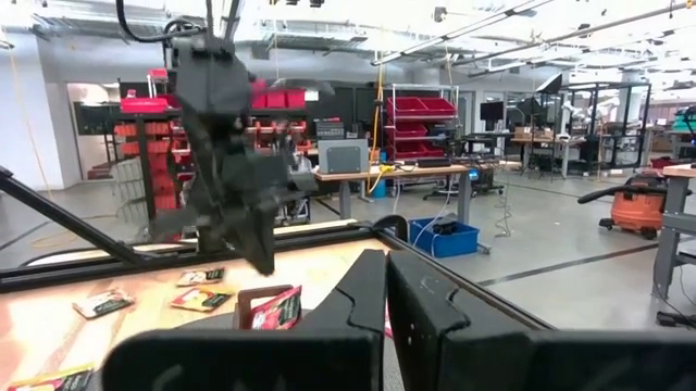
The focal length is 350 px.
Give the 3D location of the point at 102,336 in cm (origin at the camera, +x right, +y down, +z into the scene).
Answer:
(-32.2, 18.2, 45.6)

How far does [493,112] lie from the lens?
4850mm

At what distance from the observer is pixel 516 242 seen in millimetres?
2989

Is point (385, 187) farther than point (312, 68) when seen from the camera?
No

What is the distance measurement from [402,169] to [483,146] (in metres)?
2.43

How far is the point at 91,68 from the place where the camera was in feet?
14.81

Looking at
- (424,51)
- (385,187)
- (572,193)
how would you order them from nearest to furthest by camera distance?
(385,187)
(572,193)
(424,51)

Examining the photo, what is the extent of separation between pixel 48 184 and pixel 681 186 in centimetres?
619.5

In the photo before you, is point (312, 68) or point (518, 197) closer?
point (518, 197)

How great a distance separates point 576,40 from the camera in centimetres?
494.7

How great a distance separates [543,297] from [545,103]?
3.85m

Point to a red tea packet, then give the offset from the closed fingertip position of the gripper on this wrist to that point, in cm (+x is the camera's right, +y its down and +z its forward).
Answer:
[276,307], offset (-9.6, 11.2, 30.3)

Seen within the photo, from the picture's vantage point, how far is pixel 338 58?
5.08m

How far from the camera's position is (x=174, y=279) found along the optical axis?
2.039 ft

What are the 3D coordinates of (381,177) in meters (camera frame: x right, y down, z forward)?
(0.213, -0.131, 2.377)

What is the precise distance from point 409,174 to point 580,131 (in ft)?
12.85

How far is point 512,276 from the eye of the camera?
238.1 centimetres

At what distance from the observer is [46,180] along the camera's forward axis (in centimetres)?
441.5
